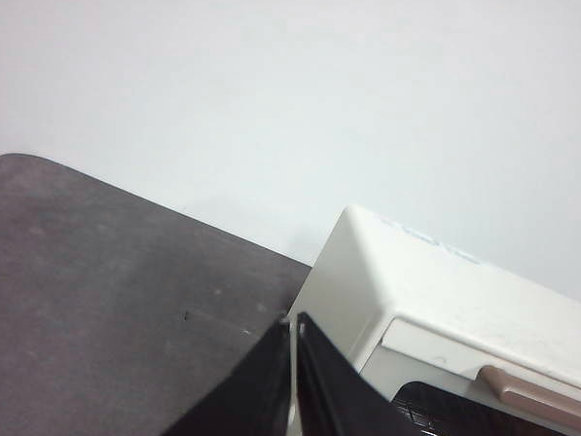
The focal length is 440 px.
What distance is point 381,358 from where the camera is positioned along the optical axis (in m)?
0.301

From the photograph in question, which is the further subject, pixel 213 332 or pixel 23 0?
pixel 23 0

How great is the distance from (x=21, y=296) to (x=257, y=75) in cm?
42.8

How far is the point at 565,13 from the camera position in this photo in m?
0.625

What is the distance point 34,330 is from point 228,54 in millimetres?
449

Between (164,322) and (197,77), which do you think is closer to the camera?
(164,322)

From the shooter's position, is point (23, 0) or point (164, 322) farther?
point (23, 0)

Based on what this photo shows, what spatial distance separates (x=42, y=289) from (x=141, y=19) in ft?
1.331

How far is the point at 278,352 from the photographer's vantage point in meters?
0.094

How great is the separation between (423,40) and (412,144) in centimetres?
15.2

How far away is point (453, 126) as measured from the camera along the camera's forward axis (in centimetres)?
68.6

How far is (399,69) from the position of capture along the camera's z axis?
659 mm

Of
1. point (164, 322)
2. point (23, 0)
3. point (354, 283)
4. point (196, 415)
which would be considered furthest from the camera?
point (23, 0)

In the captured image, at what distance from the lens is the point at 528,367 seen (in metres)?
0.305

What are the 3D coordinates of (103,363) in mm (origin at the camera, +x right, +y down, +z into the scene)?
(-172, 134, 409)

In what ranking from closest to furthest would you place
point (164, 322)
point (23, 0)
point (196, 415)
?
point (196, 415) < point (164, 322) < point (23, 0)

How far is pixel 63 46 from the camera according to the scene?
65.9 centimetres

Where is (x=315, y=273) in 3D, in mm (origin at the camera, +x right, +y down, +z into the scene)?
(27, 59, 466)

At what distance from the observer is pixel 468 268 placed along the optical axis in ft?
1.445

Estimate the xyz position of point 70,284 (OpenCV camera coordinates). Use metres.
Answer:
(-0.239, 0.073, 0.486)

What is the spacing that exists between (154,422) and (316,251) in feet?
1.465

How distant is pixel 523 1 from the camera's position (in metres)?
0.623
